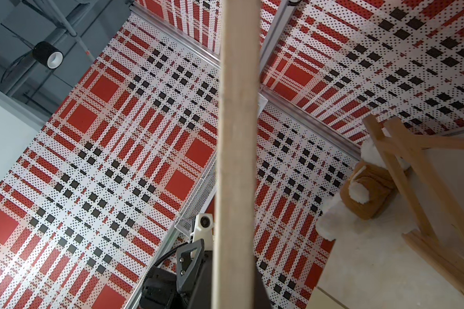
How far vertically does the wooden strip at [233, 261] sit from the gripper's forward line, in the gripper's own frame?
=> 3.5 centimeters up.
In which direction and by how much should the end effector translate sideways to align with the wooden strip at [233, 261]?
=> 0.2 centimeters to the right.
